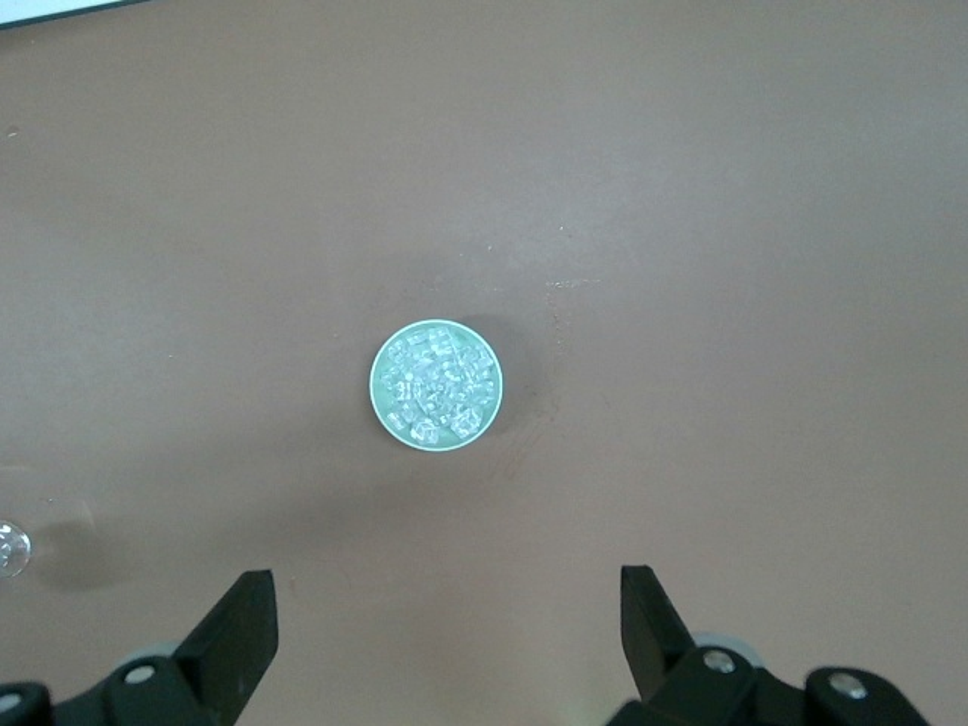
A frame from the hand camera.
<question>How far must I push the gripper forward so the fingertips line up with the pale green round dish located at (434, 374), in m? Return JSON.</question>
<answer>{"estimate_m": 0.448}</answer>
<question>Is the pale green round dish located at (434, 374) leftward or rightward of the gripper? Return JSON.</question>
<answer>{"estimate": "left"}</answer>
